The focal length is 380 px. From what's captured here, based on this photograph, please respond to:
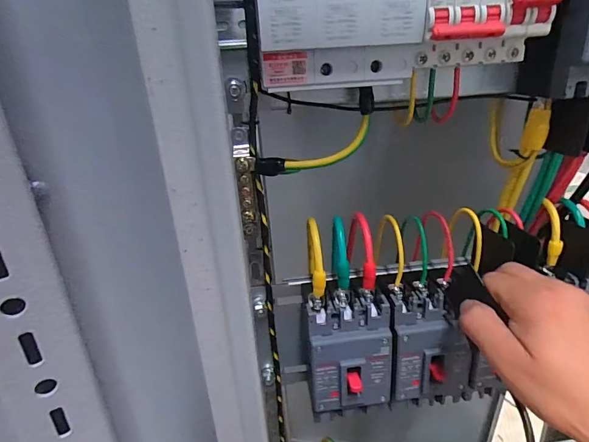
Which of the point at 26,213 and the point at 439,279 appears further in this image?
the point at 439,279

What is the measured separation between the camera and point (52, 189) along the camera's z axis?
0.108 metres

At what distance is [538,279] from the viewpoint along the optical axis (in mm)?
279

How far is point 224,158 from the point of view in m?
0.127

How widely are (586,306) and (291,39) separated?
269 mm

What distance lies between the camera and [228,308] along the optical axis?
0.130 metres

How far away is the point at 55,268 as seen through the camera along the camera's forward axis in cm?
10.4

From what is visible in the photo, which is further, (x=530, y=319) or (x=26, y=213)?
(x=530, y=319)

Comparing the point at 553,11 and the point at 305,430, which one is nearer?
the point at 553,11

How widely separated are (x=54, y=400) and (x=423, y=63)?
0.966 ft

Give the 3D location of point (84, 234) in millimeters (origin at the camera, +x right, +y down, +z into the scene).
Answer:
(-64, 4, 116)

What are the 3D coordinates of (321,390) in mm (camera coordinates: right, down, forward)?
(25, 159, 353)

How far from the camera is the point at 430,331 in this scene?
1.139 ft

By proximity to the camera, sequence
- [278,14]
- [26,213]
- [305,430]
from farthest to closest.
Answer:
[305,430], [278,14], [26,213]

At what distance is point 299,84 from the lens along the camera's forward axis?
27.0 cm

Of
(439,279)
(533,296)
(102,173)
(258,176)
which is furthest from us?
(439,279)

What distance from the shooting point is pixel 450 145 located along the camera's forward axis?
0.519 meters

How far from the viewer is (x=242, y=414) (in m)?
0.147

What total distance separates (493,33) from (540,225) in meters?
0.242

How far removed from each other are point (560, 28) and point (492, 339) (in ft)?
0.788

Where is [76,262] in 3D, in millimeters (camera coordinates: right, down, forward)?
(-64, 12, 111)

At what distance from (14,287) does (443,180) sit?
53.5 cm

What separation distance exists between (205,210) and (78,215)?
4.0cm
